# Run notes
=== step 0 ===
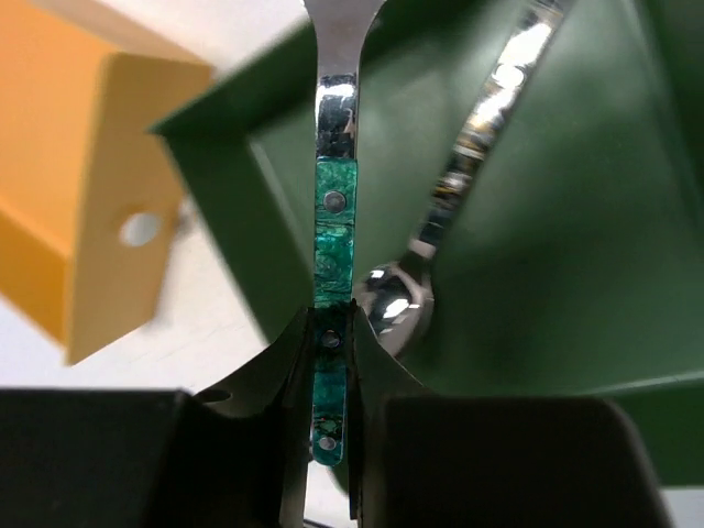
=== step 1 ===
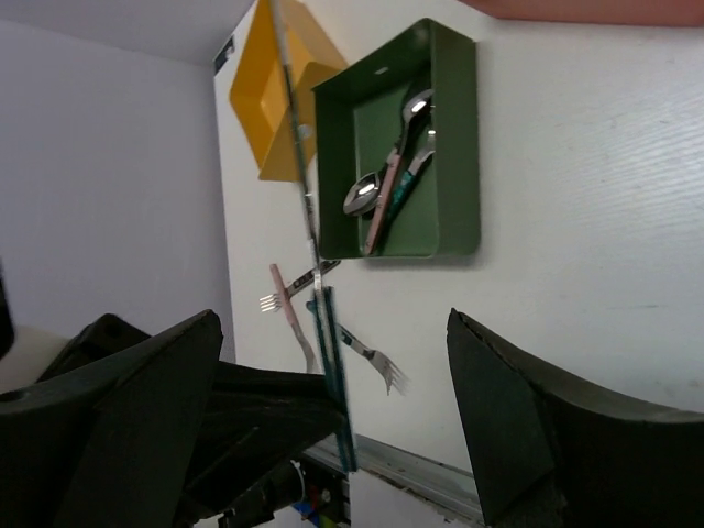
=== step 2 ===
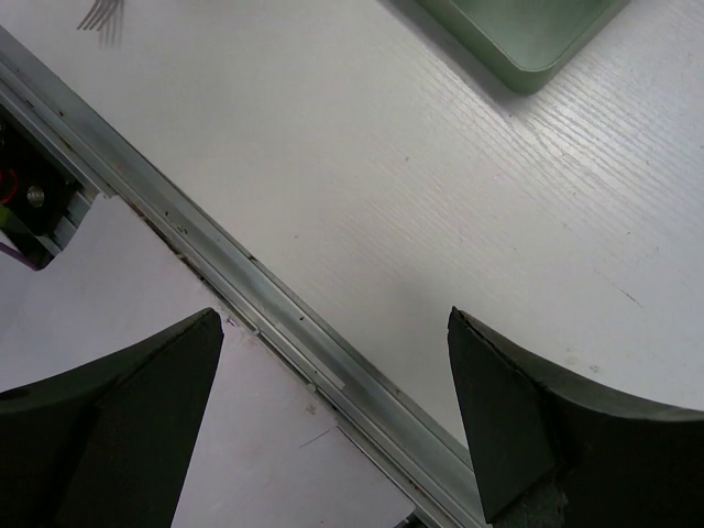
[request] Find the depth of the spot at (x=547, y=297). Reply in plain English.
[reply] Judging by eye, the spot at (x=547, y=297) is 28.7cm from the camera.
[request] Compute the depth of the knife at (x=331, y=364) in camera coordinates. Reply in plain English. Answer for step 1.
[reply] From the lens, the knife at (x=331, y=364) is about 18.2cm away.
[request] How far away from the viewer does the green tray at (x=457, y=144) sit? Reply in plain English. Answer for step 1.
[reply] The depth of the green tray at (x=457, y=144) is 37.2cm.
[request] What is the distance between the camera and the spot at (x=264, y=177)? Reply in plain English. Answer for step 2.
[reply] Along the camera's viewing axis, the spot at (x=264, y=177) is 33.4cm out.
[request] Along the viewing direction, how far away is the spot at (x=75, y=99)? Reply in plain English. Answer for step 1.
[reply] Along the camera's viewing axis, the spot at (x=75, y=99) is 79.1cm out.
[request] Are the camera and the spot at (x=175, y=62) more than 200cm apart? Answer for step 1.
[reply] nope
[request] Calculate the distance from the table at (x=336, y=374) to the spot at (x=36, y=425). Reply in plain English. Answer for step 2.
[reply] The distance separating the table at (x=336, y=374) and the spot at (x=36, y=425) is roughly 30.5cm.
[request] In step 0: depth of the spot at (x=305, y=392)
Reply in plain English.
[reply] Relative to the camera, the spot at (x=305, y=392) sits at a depth of 8.9cm.
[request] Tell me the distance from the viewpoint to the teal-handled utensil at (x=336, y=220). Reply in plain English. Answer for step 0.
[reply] Seen from the camera, the teal-handled utensil at (x=336, y=220) lies at a depth of 12.0cm.
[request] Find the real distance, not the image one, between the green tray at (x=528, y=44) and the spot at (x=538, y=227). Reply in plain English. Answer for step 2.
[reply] The actual distance between the green tray at (x=528, y=44) and the spot at (x=538, y=227) is close to 11.5cm.
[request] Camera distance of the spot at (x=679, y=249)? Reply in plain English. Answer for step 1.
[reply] The range from the camera to the spot at (x=679, y=249) is 27.1cm.
